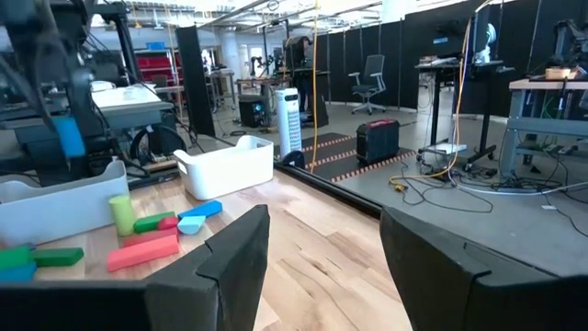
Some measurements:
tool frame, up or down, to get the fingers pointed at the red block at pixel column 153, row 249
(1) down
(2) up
1
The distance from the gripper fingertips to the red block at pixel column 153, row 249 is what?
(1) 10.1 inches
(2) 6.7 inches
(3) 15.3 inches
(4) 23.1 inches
3
